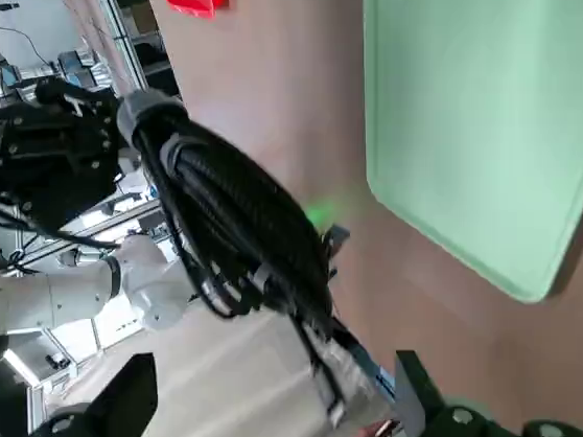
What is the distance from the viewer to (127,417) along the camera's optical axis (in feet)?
0.388

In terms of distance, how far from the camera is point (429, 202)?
1.570ft

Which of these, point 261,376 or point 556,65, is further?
point 261,376

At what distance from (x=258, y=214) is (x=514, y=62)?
0.832 feet

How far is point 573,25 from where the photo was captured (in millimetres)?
267

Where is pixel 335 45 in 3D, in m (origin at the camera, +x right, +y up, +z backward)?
(0.057, 0.222, -0.513)

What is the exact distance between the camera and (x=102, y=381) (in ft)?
5.291

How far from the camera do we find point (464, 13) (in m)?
0.334

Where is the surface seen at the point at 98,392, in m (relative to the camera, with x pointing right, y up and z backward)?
(-0.743, -0.672, -1.579)

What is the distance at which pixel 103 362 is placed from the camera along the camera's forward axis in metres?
1.686

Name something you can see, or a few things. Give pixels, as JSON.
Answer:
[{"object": "cables", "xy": [239, 220]}]

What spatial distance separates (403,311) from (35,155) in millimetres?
559

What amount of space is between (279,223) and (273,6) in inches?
20.32

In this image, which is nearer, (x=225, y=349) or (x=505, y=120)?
(x=505, y=120)

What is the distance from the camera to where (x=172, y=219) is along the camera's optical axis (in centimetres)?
23.0

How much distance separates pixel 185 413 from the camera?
143.9 centimetres

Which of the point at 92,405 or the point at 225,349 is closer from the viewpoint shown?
the point at 92,405

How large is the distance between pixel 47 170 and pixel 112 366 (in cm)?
161.2
